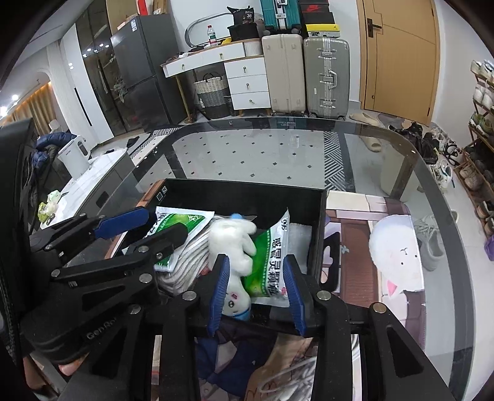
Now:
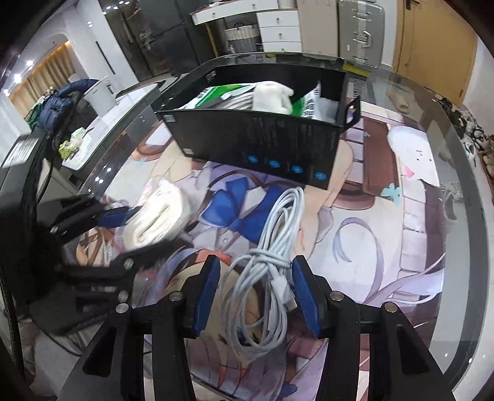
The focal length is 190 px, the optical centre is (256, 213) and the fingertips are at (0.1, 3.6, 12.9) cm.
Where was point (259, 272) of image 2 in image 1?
out of view
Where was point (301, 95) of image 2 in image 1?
[266, 225]
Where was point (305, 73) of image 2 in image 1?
[270, 195]
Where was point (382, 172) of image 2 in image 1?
[361, 303]
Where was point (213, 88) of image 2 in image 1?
[166, 216]
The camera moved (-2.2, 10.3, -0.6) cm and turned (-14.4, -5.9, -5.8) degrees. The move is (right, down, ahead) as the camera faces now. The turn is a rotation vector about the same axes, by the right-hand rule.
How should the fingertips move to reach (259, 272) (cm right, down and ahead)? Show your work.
In image 1: out of view, so can't triangulate
Estimated depth: about 11.9 cm
Right of the camera = (x - centre x) * depth / focal length = (259 - 256) * 11.9 / 190 = 0.2 cm
Down from the camera = (y - centre y) * depth / focal length = (272 - 213) * 11.9 / 190 = 3.7 cm
From the fingertips = (right, down, depth) - fingertips = (0.2, 3.7, 11.9) - (0.1, 3.6, 12.9) = (0.1, 0.1, -1.0) cm
Would the fingertips close on that exact spot? yes
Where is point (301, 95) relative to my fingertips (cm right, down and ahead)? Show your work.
In image 1: (266, 225)
Lens distortion: too large to triangulate
Estimated depth: about 19.6 cm
Right of the camera: about 5.5 cm
Down from the camera: about -14.6 cm
From the fingertips = (right, down, depth) - fingertips = (5.5, -14.6, 19.6) - (0.1, 3.6, 12.9) = (5.4, -18.2, 6.7) cm
Would the fingertips close on that exact spot? no
